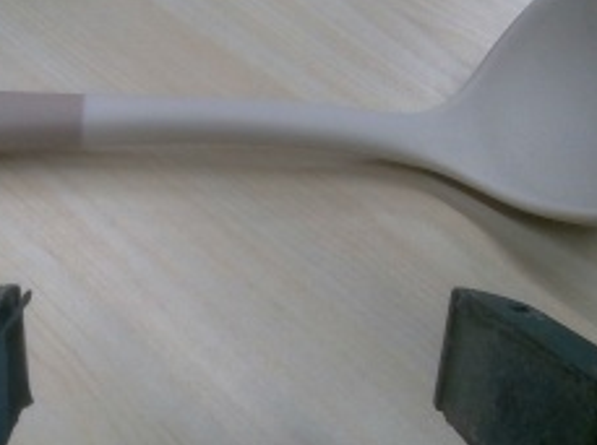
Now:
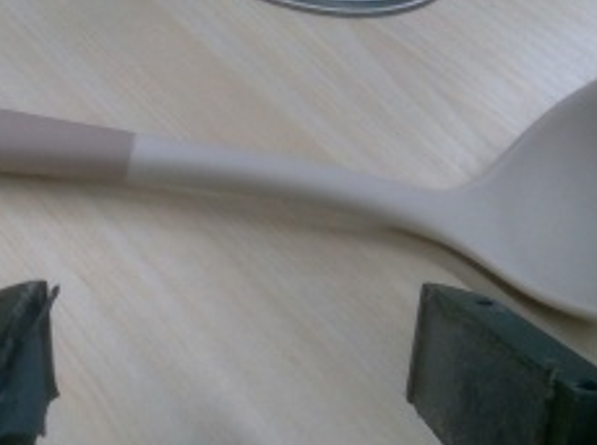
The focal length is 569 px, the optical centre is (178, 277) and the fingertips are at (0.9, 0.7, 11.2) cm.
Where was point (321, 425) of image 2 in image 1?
[315, 370]
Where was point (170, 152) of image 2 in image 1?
[124, 109]
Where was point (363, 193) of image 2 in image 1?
[334, 127]
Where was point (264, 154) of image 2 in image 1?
[224, 100]
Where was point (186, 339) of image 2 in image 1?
[163, 299]
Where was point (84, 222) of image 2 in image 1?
[46, 195]
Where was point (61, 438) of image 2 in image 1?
[42, 415]
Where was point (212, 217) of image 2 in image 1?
[178, 172]
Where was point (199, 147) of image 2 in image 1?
[154, 100]
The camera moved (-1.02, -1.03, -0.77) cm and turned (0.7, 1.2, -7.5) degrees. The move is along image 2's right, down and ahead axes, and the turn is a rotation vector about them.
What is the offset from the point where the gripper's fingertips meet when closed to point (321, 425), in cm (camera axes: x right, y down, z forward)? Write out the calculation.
In image 1: (315, 370)
Lens distortion: small
Without the rotation = (315, 370) rotated by (-0.7, -1.2, 7.5) degrees = (289, 393)
Shift in x = 289 - 321 = -32 px
Pixels from centre = 289 - 178 = 111 px
Depth = (focal length * move right - pixels from centre * move ahead) / shift = (569 * (-1.02) - 111 * (-0.77)) / (-32) = (-580.38 - (-85.47)) / (-32) = -494.91 / (-32) = 15.5 cm
Right of the camera = (x - centre x) * depth / focal length = (321 - 178) * 15.5 / 569 = 3.9 cm
Down from the camera = (y - centre y) * depth / focal length = (425 - 277) * 15.5 / 569 = 4.0 cm
Offset = (right, down, depth) - fingertips = (3.9, 4.0, 15.5) - (0.9, 0.7, 11.2) = (3.0, 3.3, 4.3) cm
Between the fingers? no
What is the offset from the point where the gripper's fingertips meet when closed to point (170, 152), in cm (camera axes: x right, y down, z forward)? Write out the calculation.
In image 1: (124, 109)
Lens distortion: small
Without the rotation = (124, 109) rotated by (-0.7, -1.2, 7.5) degrees = (134, 110)
Shift in y = 110 - 152 = -42 px
Pixels from centre = 110 - 277 = -167 px
Depth = (focal length * move down - pixels from centre * move ahead) / shift = (569 * (-1.03) - (-167) * (-0.77)) / (-42) = (-586.07 - 128.59) / (-42) = -714.66 / (-42) = 17.0 cm
Right of the camera = (x - centre x) * depth / focal length = (170 - 178) * 17.0 / 569 = -0.2 cm
Down from the camera = (y - centre y) * depth / focal length = (152 - 277) * 17.0 / 569 = -3.7 cm
Offset = (right, down, depth) - fingertips = (-0.2, -3.7, 17.0) - (0.9, 0.7, 11.2) = (-1.1, -4.4, 5.8) cm
Between the fingers? no
